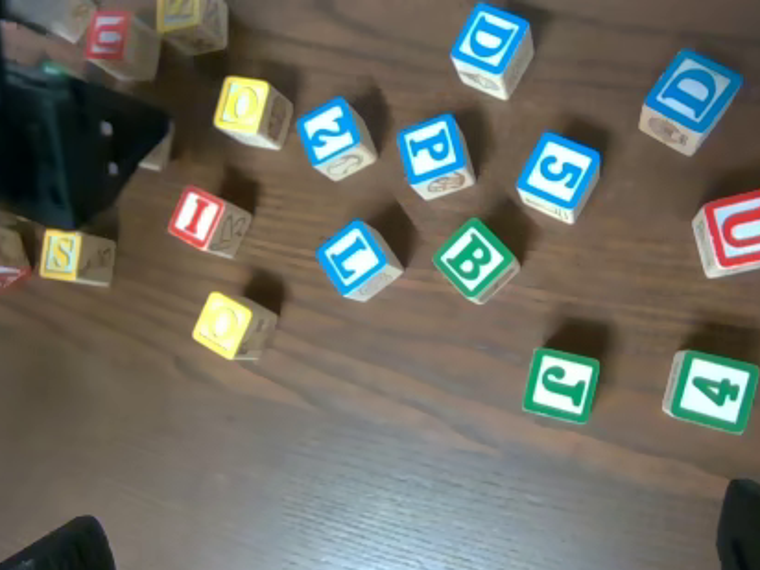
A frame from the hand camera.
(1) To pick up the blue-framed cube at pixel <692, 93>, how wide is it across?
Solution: Maybe 32 millimetres.
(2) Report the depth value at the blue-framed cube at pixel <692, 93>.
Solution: I'd say 264 millimetres.
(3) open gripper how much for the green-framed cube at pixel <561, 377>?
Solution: Close to 30 millimetres.
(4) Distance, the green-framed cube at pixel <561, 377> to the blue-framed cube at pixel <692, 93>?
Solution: About 139 millimetres.
